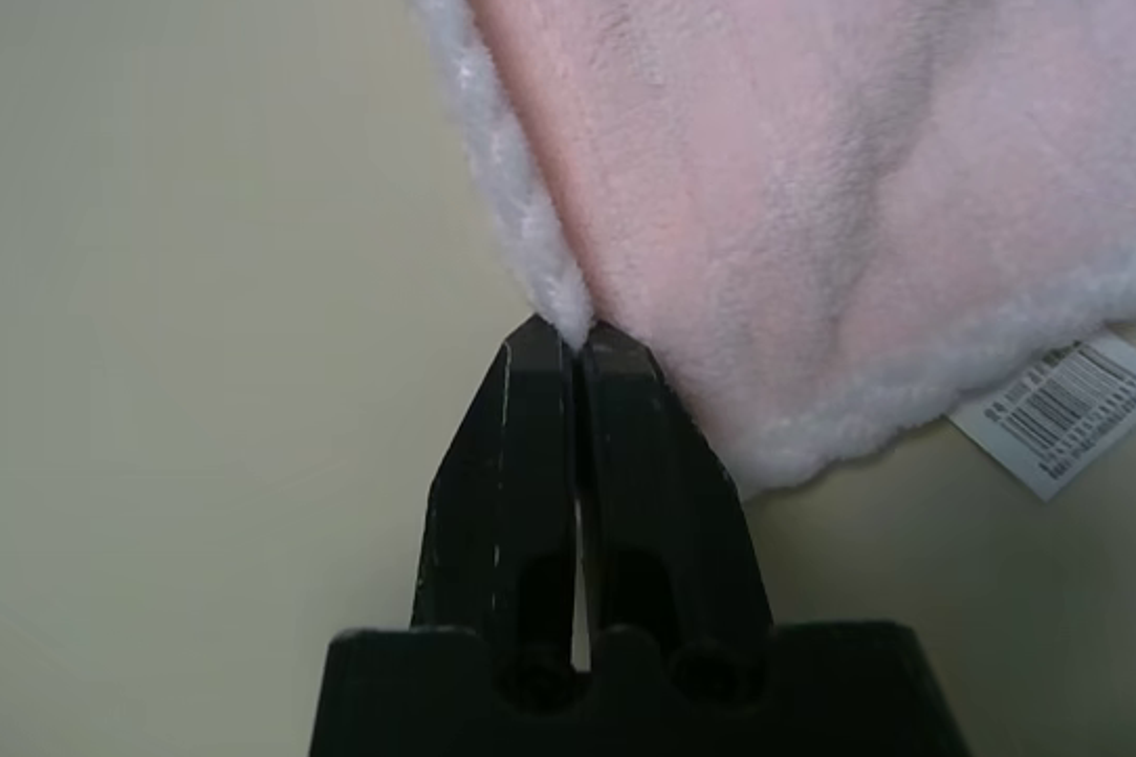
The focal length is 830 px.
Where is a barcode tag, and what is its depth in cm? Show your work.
Position in the image: (1061, 414)
Edges: (1032, 364), (1106, 452)
Size in the image = √((1106 - 1032)² + (452 - 364)²) = 115 px
Physical size ≈ 1.5 cm
Distance = focal length × physical size / size in the image = 830 × 1.5 / 115 = 10.8 cm
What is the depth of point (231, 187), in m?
0.134
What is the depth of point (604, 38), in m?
0.122
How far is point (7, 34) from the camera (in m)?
0.142
